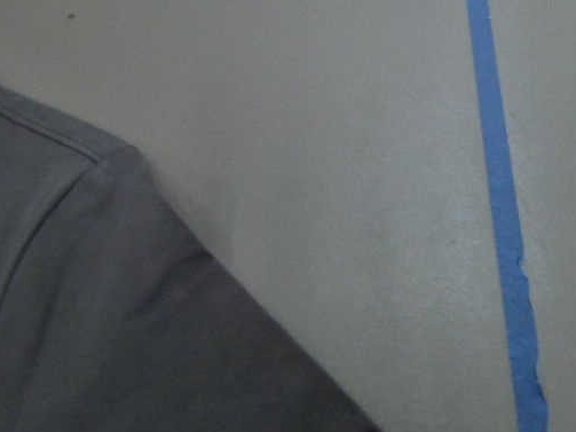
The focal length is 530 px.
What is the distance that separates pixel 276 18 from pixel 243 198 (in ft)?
0.352

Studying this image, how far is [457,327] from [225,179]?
113 mm

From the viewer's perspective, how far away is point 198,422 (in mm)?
183

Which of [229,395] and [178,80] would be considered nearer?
[229,395]

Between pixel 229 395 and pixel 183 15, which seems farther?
pixel 183 15

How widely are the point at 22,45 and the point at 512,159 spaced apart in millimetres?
258

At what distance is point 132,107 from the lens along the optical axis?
260 mm

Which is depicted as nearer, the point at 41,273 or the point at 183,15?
the point at 41,273

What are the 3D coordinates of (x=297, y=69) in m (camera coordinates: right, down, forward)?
(0.005, -0.071, 0.255)

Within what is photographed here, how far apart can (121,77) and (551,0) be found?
0.706ft

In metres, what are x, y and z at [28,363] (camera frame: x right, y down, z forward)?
(-0.097, 0.055, 0.203)

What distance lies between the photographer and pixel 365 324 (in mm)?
190

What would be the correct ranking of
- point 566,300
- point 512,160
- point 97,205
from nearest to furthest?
1. point 566,300
2. point 512,160
3. point 97,205

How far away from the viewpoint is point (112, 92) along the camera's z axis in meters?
0.266

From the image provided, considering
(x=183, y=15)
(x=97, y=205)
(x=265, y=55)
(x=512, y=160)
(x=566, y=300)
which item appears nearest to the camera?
(x=566, y=300)

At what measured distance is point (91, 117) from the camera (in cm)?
26.1

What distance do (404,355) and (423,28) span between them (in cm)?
16.0

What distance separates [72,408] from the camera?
19.2 centimetres

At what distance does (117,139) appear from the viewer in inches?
9.86

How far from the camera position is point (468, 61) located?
9.51 inches

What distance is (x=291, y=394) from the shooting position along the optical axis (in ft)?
0.598

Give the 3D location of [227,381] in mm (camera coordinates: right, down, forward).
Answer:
(-21, 58, 188)
